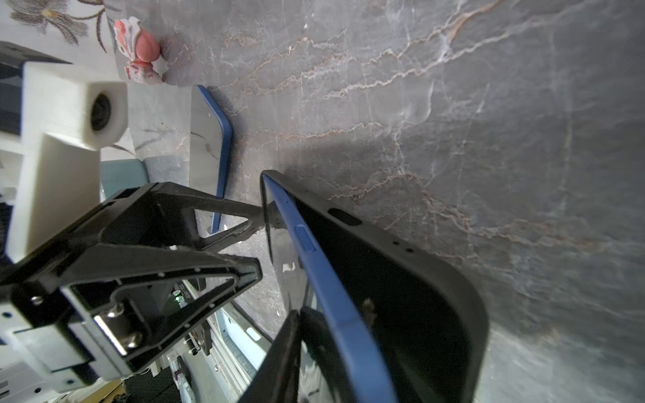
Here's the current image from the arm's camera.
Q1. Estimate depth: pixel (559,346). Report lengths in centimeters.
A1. Roughly 7.9 centimeters.

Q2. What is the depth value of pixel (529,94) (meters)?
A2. It's roughly 0.071 meters from the lens.

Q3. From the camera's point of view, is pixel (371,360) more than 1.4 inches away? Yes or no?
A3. Yes.

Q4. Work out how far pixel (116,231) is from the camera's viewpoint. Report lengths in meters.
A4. The depth is 0.129 meters.

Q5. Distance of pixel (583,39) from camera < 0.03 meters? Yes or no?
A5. No.

